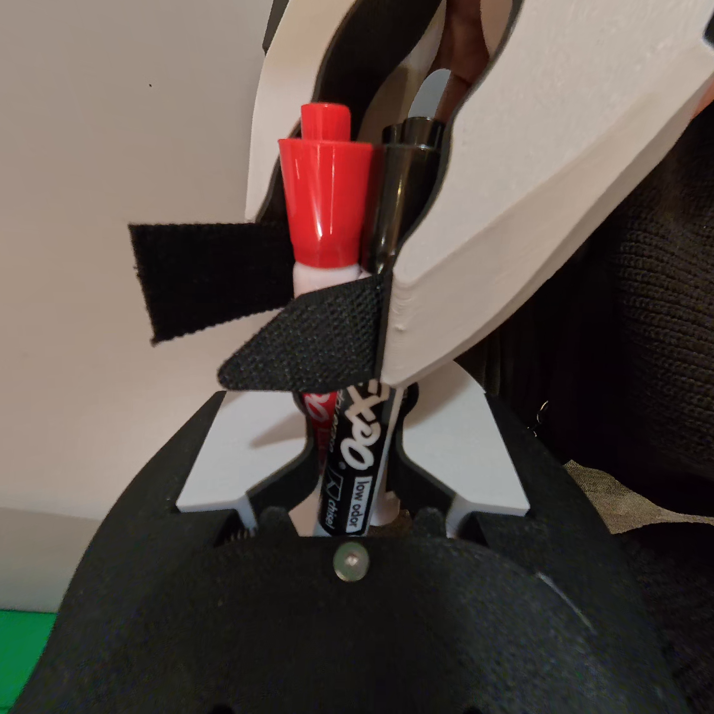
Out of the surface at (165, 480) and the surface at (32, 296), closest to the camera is the surface at (165, 480).
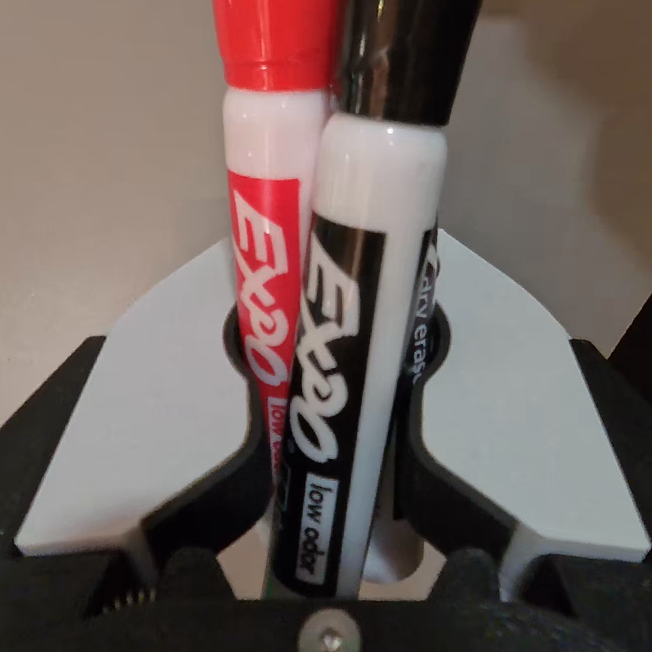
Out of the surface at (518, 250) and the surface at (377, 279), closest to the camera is the surface at (377, 279).
